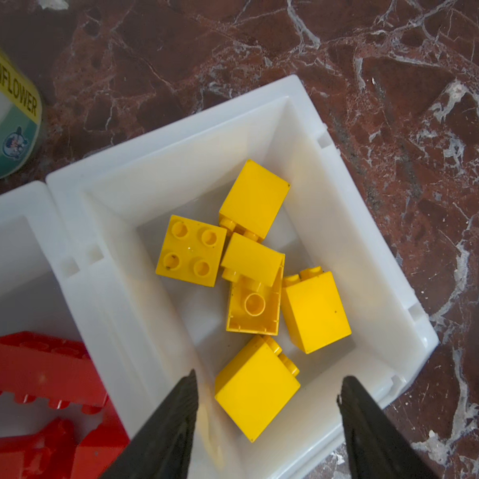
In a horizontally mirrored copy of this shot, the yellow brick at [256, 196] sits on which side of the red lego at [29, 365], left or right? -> left
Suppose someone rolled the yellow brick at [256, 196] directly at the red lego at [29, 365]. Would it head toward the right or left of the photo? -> left
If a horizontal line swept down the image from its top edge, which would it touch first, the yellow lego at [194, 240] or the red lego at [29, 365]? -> the yellow lego
